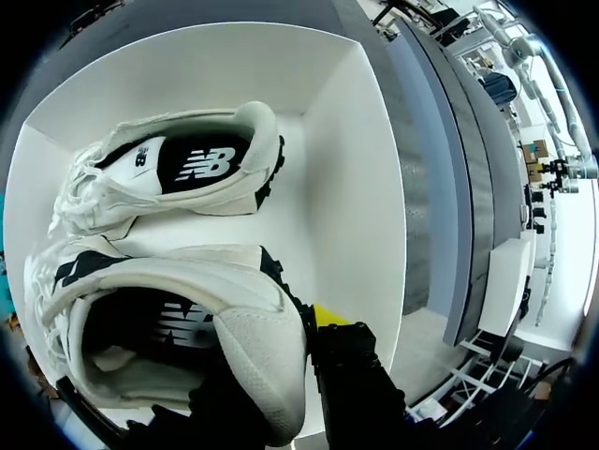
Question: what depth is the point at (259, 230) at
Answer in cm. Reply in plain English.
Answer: From the lens, the point at (259, 230) is about 22 centimeters away.

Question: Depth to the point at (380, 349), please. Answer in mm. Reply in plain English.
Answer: Relative to the camera, the point at (380, 349) sits at a depth of 116 millimeters.

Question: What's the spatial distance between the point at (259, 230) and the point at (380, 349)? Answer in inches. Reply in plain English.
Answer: As the crow flies, the point at (259, 230) to the point at (380, 349) is 7 inches.

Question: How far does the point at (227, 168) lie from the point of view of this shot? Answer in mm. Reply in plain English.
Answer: In this image, the depth of the point at (227, 168) is roughly 166 millimeters.

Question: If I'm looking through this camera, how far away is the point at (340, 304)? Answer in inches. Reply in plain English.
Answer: Relative to the camera, the point at (340, 304) sits at a depth of 7 inches.

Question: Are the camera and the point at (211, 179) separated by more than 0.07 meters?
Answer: Yes.

